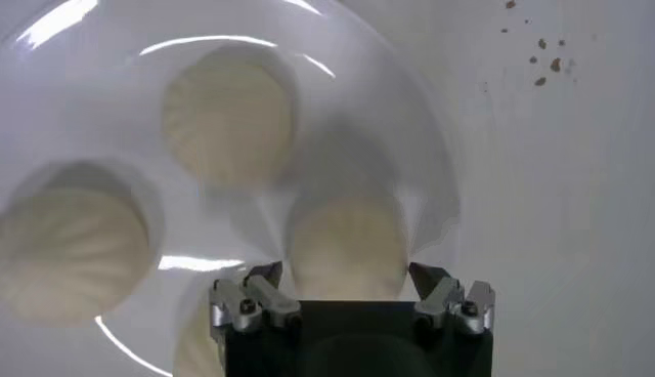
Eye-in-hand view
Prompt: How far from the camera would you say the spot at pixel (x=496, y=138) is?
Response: ~270 mm

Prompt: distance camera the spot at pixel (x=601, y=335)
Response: ~295 mm

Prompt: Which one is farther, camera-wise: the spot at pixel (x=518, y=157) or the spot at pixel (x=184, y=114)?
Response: The spot at pixel (x=518, y=157)

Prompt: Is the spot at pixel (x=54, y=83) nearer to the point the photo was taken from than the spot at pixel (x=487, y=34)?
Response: Yep

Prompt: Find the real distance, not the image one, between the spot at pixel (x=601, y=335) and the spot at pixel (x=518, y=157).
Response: ~177 mm

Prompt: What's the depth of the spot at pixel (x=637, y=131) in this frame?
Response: ~287 mm

